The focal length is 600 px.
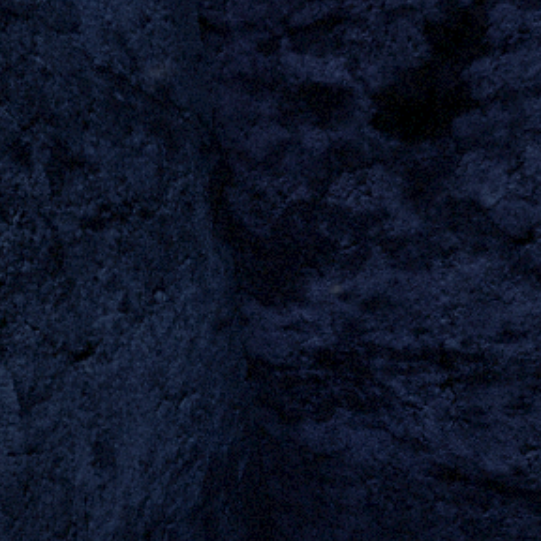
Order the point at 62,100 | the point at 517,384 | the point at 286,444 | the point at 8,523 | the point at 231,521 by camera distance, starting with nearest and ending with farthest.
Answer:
the point at 8,523 → the point at 62,100 → the point at 517,384 → the point at 231,521 → the point at 286,444

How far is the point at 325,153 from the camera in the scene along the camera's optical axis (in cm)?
236

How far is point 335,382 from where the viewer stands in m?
2.50

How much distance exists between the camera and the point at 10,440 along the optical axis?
1.49 m

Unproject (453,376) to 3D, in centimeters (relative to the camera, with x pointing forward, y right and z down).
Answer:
(228, 73, 42)

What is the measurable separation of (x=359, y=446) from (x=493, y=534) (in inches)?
26.4

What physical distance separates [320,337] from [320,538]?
0.99 metres

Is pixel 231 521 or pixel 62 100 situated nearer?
pixel 62 100

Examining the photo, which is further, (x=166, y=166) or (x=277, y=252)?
(x=277, y=252)

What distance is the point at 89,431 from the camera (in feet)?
5.69

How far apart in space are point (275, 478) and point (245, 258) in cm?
103

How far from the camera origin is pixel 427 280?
2.27 meters

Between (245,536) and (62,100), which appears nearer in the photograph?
(62,100)

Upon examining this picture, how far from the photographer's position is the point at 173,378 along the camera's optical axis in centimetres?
213

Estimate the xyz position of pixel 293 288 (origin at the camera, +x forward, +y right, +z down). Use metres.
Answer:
(2.51, 0.11, 0.09)

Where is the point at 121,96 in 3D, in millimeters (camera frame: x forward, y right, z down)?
(2009, -442, -506)

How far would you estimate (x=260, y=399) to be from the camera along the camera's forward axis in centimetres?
267

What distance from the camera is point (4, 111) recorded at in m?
1.60

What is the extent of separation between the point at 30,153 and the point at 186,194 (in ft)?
2.34

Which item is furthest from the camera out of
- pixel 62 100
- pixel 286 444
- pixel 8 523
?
pixel 286 444

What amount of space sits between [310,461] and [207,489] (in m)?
0.55

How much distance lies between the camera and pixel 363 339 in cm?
241

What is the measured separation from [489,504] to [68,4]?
2243mm
